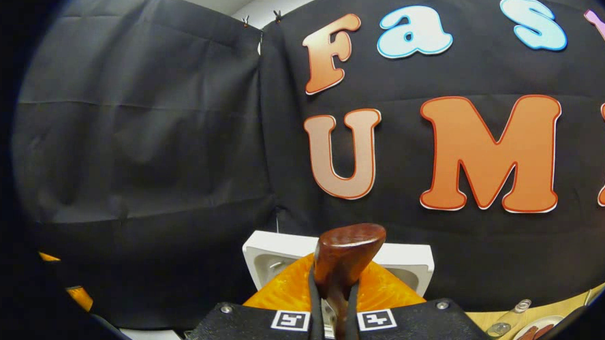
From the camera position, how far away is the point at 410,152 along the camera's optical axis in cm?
52.9

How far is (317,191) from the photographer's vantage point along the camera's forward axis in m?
0.847

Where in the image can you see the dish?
(533, 334)

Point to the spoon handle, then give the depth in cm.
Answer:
(348, 249), 8.8 cm

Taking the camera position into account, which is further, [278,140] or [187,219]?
[278,140]

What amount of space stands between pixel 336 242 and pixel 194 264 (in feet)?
3.270

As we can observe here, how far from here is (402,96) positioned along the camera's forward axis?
0.533 meters

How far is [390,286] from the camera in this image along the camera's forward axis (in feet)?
0.301

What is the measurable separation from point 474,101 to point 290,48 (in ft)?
2.737

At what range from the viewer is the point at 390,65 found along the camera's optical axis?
0.542m

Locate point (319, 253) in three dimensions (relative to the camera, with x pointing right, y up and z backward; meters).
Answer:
(0.007, -0.045, -0.096)

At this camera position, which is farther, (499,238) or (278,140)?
(278,140)

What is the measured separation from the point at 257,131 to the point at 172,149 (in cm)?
49.8

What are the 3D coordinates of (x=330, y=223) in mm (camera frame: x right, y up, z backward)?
(100, -223, -775)

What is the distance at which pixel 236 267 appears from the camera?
1.009m

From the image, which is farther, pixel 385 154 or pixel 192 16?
pixel 192 16

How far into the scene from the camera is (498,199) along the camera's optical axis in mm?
358

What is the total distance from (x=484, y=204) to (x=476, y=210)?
0.027 meters

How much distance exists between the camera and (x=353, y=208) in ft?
2.263
